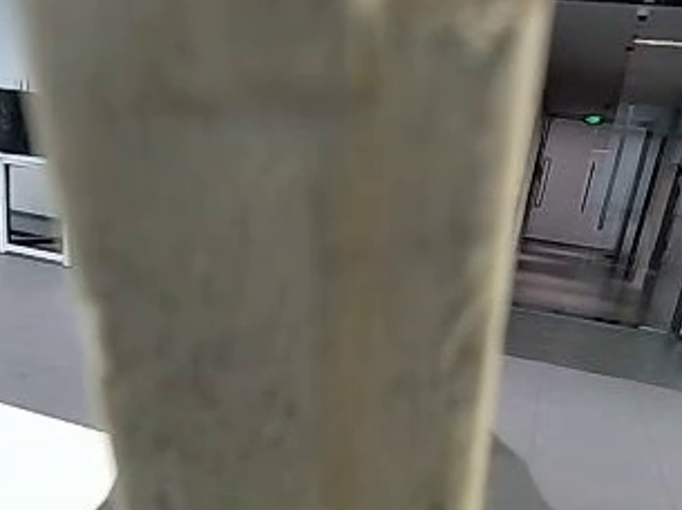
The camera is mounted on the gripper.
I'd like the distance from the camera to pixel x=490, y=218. 2.1 inches.
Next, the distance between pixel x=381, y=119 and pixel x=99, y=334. 1.0 inches.
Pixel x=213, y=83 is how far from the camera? 1.9 inches.
